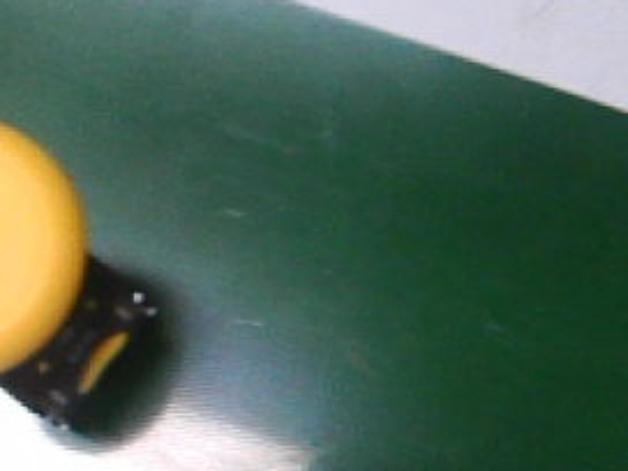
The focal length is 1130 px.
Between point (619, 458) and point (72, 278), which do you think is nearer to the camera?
point (72, 278)

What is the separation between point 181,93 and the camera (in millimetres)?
238

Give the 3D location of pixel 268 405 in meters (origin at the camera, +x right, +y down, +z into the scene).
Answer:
(-0.009, 0.034, 0.224)

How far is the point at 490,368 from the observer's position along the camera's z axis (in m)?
0.23

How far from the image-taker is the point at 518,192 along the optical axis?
23.6 centimetres

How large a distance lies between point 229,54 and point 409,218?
0.169 feet

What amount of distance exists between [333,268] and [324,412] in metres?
0.03

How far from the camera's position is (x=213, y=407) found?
0.732ft

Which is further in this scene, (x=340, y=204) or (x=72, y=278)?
(x=340, y=204)

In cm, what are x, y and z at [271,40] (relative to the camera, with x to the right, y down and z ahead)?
(-0.9, -4.1, 24.2)

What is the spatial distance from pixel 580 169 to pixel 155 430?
0.10 meters

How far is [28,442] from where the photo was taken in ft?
0.72

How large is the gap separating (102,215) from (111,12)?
45 mm

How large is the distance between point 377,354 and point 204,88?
6.6cm

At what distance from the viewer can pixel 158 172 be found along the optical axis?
23.4 centimetres

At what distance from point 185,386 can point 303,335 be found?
2.6 cm

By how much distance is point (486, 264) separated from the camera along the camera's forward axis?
232 mm

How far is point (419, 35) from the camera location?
0.32m

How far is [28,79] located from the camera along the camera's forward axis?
0.24 m

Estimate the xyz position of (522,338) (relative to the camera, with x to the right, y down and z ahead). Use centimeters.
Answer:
(4.1, 2.0, 22.9)

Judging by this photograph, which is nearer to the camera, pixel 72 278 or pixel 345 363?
pixel 72 278
